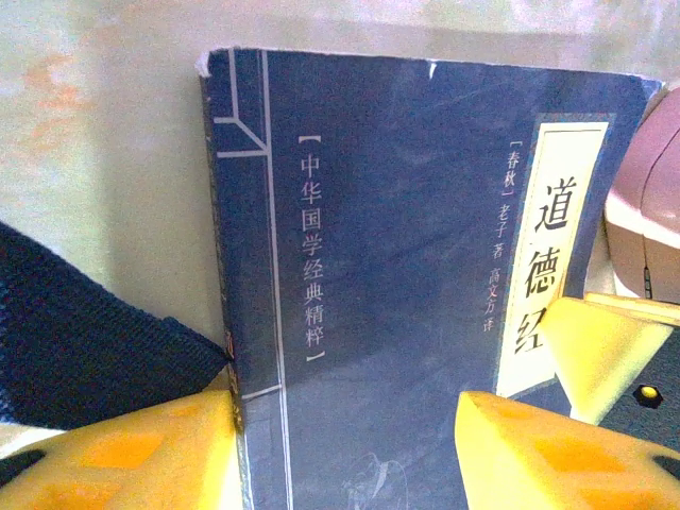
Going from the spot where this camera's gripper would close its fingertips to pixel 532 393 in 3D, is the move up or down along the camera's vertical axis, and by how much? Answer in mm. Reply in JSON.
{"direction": "down", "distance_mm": 21}

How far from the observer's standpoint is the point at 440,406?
0.406ft

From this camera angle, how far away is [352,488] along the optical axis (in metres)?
0.112

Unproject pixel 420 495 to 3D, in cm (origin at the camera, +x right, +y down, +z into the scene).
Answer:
(2.5, 7.6, 13.1)

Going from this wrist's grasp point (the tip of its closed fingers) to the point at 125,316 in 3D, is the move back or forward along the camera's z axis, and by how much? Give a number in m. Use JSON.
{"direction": "back", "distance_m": 0.021}

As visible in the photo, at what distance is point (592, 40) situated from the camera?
13.3 cm

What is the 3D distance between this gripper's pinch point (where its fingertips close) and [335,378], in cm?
0.4

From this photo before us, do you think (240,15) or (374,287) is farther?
(374,287)

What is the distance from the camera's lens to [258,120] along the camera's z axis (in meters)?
0.070

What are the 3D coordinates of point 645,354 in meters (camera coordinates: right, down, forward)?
(0.079, 0.026, 0.107)

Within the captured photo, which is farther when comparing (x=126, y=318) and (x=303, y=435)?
(x=303, y=435)

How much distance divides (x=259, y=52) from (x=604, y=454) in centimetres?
8.4

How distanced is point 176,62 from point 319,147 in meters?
0.028

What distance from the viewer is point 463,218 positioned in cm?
10.5

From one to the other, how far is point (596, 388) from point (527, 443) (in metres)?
0.062

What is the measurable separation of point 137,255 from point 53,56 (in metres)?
0.033

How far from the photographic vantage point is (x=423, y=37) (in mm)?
97

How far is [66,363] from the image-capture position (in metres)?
0.069

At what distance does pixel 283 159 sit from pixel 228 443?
2.39 inches

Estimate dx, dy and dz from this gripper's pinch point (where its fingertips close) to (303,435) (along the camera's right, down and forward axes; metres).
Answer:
(-0.010, 0.013, 0.003)

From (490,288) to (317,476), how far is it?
0.227 feet

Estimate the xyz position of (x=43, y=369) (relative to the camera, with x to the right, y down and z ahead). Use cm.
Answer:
(-4.8, 1.9, 6.7)

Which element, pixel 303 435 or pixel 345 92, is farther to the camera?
pixel 303 435

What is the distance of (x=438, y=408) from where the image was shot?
12.3 cm

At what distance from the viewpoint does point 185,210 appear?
0.254 feet
